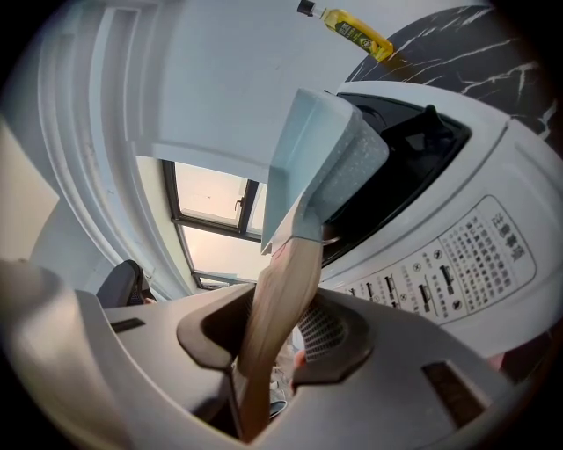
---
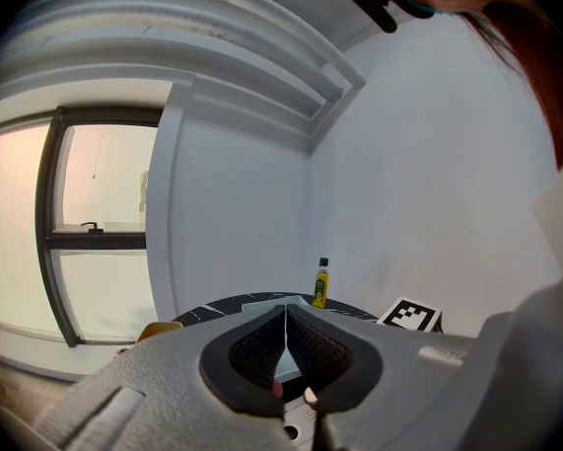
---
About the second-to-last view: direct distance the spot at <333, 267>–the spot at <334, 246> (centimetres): 2.2
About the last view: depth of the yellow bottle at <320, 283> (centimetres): 55.6
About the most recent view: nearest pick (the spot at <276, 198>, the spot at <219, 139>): spot at <219, 139>
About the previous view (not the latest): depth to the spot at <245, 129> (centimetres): 66.4
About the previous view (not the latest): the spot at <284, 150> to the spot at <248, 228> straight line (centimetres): 157.0
